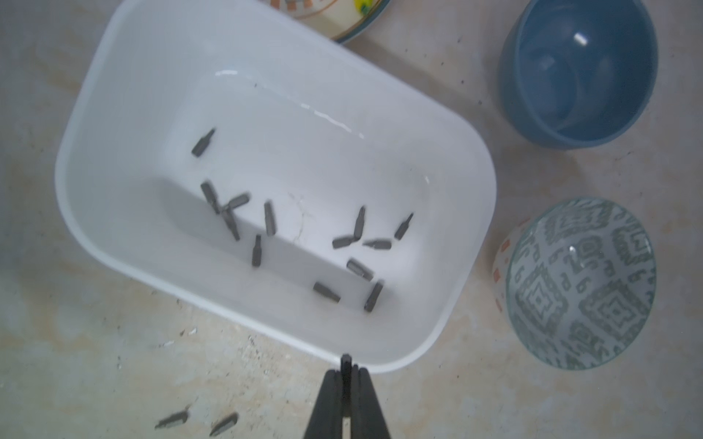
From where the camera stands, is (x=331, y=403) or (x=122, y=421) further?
(x=122, y=421)

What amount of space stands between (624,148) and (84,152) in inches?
16.56

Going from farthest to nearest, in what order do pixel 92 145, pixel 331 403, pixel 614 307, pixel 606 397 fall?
pixel 606 397
pixel 614 307
pixel 92 145
pixel 331 403

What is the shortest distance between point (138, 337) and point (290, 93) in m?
0.228

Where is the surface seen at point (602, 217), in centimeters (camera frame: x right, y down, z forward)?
(19.5, -0.9, 18.7)

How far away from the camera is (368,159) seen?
21.3 cm

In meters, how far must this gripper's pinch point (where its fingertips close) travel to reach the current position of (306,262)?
0.127

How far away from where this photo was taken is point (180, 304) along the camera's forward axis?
0.683ft

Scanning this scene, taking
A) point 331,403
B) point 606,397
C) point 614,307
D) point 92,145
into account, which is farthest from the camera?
point 606,397

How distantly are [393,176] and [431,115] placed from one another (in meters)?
0.063

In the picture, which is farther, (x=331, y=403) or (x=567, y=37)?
(x=567, y=37)

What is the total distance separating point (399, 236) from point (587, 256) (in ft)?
0.534

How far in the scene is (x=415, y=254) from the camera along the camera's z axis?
8.68 inches

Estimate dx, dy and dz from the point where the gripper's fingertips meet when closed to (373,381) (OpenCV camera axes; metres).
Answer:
(0.019, 0.078, 0.131)

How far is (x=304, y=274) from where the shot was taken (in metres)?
0.213

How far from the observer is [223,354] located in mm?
213

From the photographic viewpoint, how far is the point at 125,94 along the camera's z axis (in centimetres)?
13.8

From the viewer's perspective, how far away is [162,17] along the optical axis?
0.137 metres

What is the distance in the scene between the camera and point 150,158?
0.570 ft

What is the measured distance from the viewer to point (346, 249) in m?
0.215

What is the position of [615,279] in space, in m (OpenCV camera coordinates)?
(0.219, 0.038, 0.200)

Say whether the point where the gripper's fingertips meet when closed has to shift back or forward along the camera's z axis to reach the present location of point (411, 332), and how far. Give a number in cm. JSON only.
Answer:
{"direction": "forward", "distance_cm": 8.2}

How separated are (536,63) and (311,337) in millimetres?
287

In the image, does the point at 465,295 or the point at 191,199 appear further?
the point at 465,295

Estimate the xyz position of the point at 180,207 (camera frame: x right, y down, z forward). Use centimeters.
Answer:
(-13.6, -1.7, 20.1)

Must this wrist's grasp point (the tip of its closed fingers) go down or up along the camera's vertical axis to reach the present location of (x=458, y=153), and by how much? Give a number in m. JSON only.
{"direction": "up", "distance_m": 0.101}

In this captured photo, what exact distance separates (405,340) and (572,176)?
0.219m
